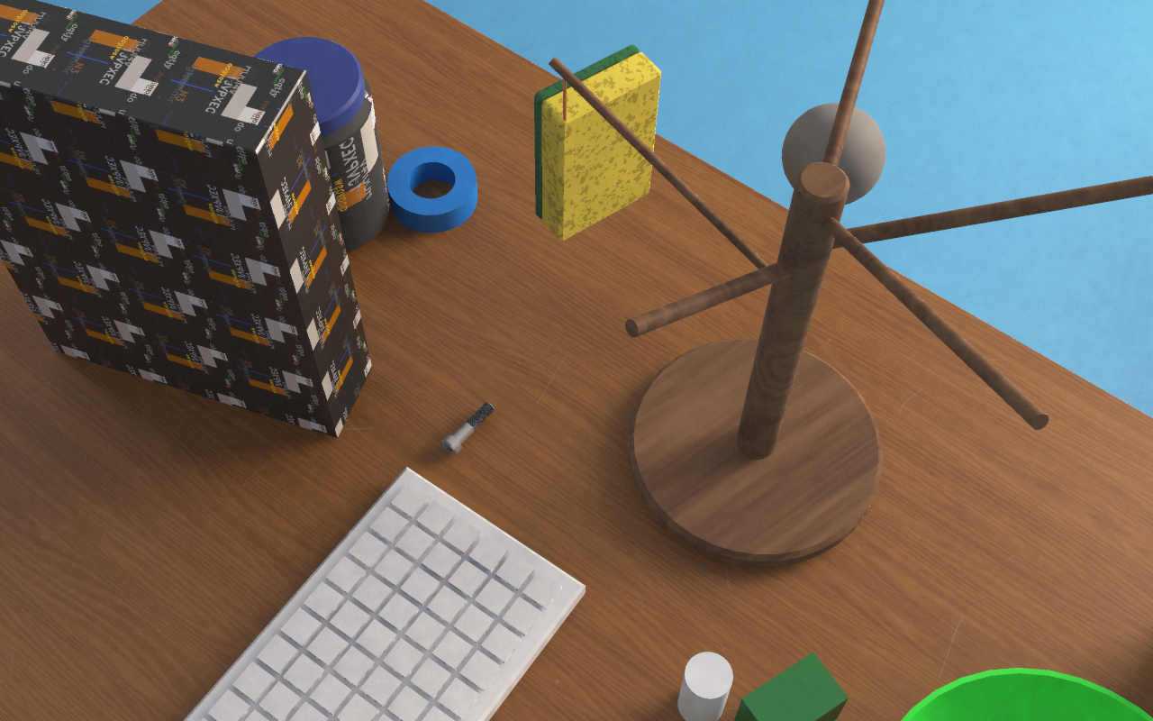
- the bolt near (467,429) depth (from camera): 0.814 m
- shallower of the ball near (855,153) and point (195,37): The ball near (855,153)
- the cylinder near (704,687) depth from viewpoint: 0.691 m
